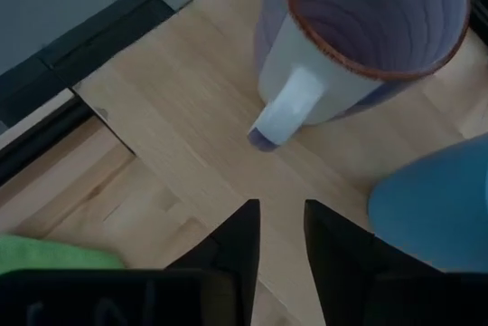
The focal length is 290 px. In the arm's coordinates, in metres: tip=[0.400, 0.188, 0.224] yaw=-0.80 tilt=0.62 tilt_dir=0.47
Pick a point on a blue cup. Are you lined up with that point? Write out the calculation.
Blue cup: pixel (458, 207)
Going straight down, the gripper lands at: (250, 226)
Error right in the image ~ 0.073 m
Error up in the image ~ 0.004 m
Image right, in the arm's axes = (cos(yaw), sin(yaw)) = (cos(-0.80), sin(-0.80)) = (0.697, -0.717)
Image up, in the arm's axes = (-sin(yaw), cos(yaw)) = (0.717, 0.697)
Move = error right * image right + error up * image up = 0.073 * (0.697, -0.717) + 0.004 * (0.717, 0.697) = (0.054, -0.050) m
Target = tip + move = (0.400, 0.188) + (0.054, -0.050) = (0.454, 0.138) m
Length of the move = sqrt(0.054**2 + (-0.050)**2) = 0.074 m
Lined up (within 0.02 m)? 0.074 >= 0.02, so no
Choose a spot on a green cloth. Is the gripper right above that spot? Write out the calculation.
Green cloth: pixel (12, 253)
Going straight down, the gripper lands at: (250, 226)
Error right in the image ~ -0.201 m
Error up in the image ~ -0.021 m
Image right, in the arm's axes = (cos(yaw), sin(yaw)) = (cos(-0.80), sin(-0.80)) = (0.697, -0.717)
Image up, in the arm's axes = (-sin(yaw), cos(yaw)) = (0.717, 0.697)
Move = error right * image right + error up * image up = -0.201 * (0.697, -0.717) + (-0.021) * (0.717, 0.697) = (-0.155, 0.129) m
Target = tip + move = (0.400, 0.188) + (-0.155, 0.129) = (0.245, 0.317) m
Length of the move = sqrt((-0.155)**2 + 0.129**2) = 0.202 m
Lined up (within 0.02 m)? 0.202 >= 0.02, so no
